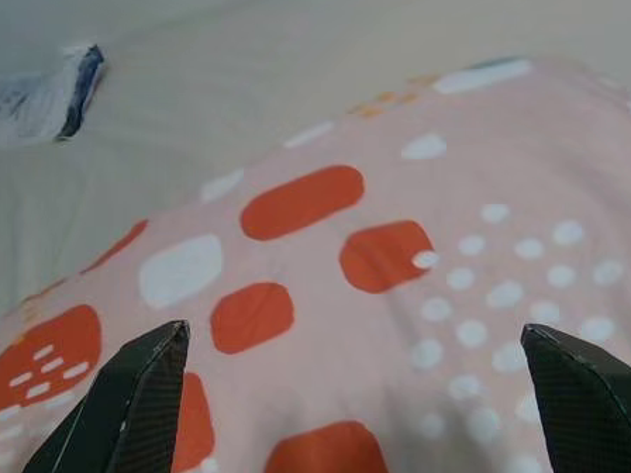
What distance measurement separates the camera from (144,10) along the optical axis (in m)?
0.87

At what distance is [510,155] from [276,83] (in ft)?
1.48

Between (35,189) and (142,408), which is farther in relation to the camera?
(35,189)

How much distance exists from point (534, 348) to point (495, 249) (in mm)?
173

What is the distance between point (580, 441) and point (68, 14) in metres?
0.98

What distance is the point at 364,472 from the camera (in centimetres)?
23.7

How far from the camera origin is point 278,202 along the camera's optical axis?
33.8 centimetres

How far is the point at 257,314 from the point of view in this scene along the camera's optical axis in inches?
11.42

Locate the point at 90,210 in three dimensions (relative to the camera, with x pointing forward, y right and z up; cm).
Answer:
(69.9, -27.5, 3.1)

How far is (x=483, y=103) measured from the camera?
35.3cm

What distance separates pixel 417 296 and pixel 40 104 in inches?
32.19

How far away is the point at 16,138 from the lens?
874mm

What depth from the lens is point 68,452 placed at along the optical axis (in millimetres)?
71

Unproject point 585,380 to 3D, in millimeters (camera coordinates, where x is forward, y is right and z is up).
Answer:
(87, 42, -22)

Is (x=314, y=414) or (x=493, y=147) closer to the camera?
(x=314, y=414)

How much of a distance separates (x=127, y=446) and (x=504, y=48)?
2.024ft

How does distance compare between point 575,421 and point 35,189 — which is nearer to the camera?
point 575,421

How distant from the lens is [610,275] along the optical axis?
9.88 inches

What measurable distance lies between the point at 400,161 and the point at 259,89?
1.391ft

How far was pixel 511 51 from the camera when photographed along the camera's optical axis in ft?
1.96

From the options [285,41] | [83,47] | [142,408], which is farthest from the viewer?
[83,47]

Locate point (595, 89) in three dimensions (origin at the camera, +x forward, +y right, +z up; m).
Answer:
(0.344, 0.167, 0.087)

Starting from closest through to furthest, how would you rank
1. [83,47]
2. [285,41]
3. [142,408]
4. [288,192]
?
[142,408], [288,192], [285,41], [83,47]
